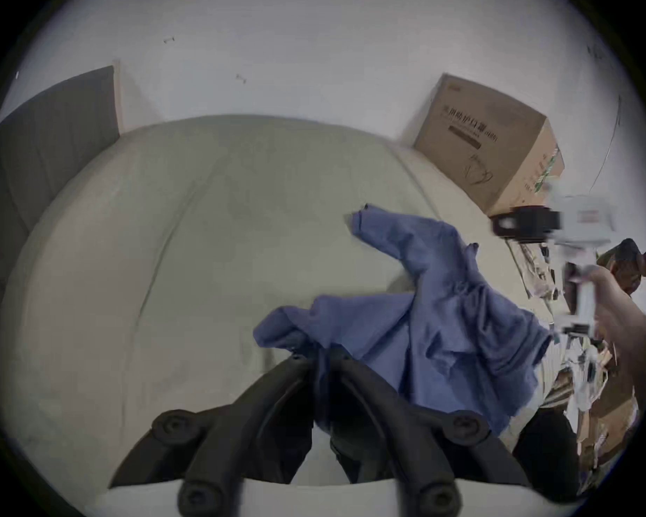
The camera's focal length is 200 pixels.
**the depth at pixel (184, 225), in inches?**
9.0 inches

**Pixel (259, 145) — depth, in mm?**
444 millimetres

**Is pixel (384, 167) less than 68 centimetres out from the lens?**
yes

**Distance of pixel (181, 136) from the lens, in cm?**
43.4 centimetres

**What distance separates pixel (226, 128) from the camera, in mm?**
509 millimetres

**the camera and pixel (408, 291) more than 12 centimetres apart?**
yes

